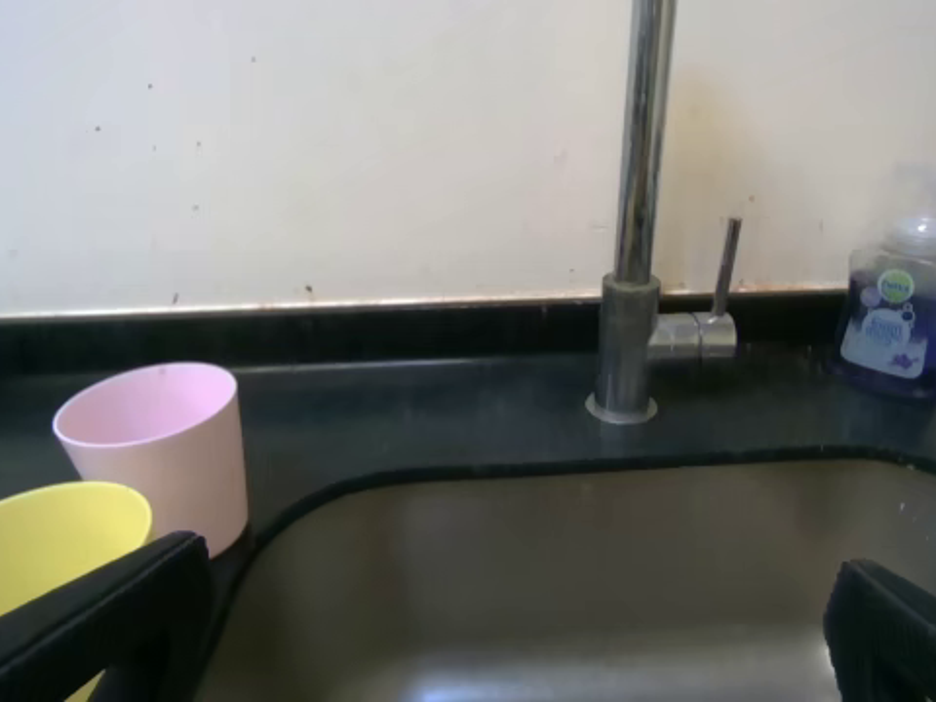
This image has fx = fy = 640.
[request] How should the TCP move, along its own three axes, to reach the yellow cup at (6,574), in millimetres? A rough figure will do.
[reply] 185 millimeters left, 99 millimeters down and 90 millimeters forward
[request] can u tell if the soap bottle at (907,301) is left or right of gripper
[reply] right
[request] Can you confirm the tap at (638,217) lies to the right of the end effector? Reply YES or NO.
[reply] YES
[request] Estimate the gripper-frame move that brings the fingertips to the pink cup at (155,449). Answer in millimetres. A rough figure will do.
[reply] 159 millimeters left, 87 millimeters down and 148 millimeters forward
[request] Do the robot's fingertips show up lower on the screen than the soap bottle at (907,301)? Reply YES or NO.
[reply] YES
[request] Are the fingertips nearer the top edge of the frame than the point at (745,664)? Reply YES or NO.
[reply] YES
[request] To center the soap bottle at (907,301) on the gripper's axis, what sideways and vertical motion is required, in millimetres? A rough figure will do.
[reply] 266 millimeters right and 100 millimeters down
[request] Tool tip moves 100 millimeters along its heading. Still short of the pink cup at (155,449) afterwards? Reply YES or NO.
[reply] YES
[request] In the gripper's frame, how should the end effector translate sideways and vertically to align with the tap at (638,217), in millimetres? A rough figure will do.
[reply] 65 millimeters right and 30 millimeters down
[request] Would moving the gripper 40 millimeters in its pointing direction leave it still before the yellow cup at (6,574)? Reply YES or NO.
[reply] YES
